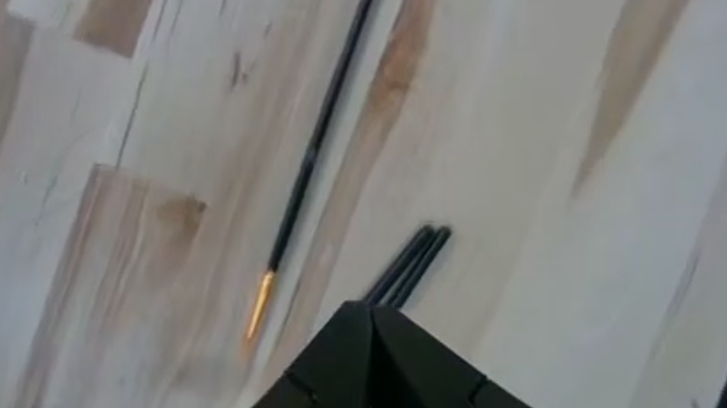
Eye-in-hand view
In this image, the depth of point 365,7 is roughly 23.0 cm.
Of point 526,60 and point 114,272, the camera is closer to point 114,272.
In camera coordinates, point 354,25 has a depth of 22.9 cm.
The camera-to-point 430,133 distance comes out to 24.3 cm.
